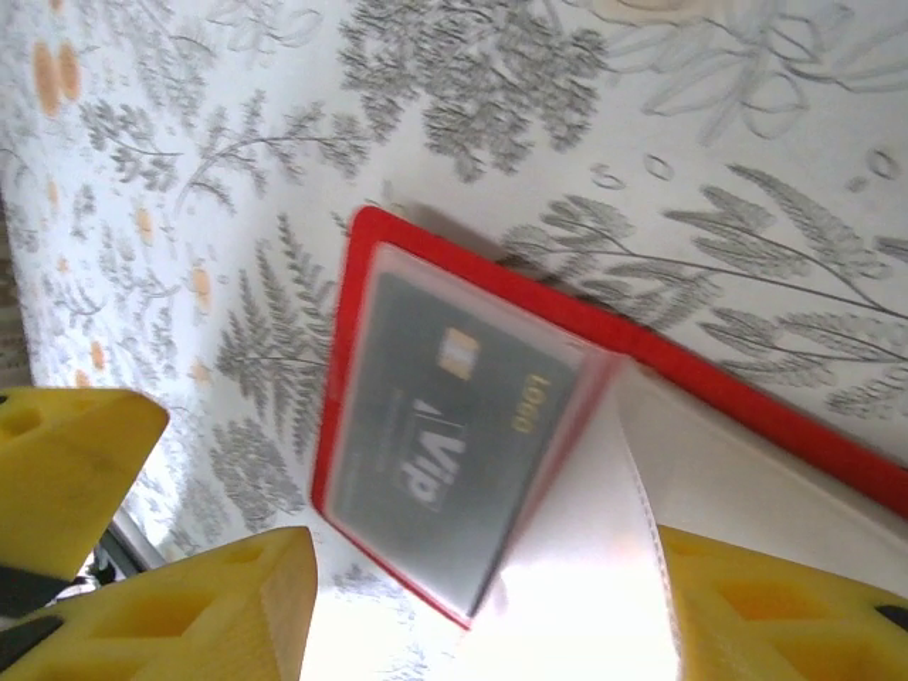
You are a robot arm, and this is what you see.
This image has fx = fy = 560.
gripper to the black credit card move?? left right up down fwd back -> Left: 0.0 inches / up: 0.0 inches / forward: 1.8 inches
